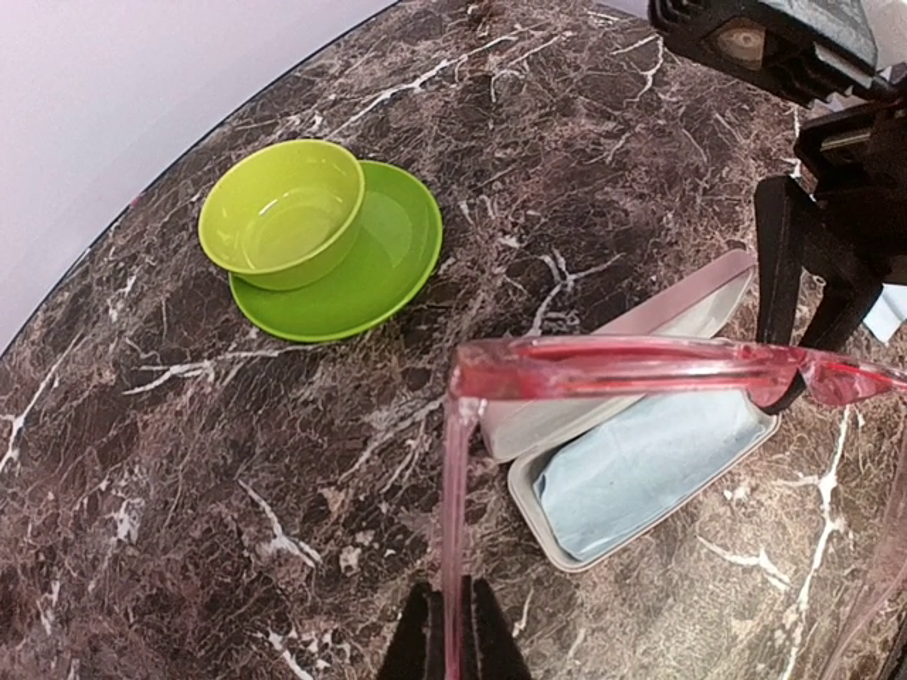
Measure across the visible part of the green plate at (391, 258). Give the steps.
Physical size ≈ 14.2 cm
Edges: (269, 332), (430, 193)
Apparent size = √((430 − 269)² + (332 − 193)²) = 213 px
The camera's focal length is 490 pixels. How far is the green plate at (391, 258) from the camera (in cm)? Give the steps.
Depth = focal length × physical size / apparent size = 490 × 14.2 / 213 = 32.7 cm
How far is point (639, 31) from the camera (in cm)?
44.0
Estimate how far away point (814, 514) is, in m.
0.221
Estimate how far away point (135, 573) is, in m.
0.245
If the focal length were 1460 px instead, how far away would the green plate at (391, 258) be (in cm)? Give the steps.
Depth = focal length × physical size / apparent size = 1460 × 14.2 / 213 = 97.3 cm
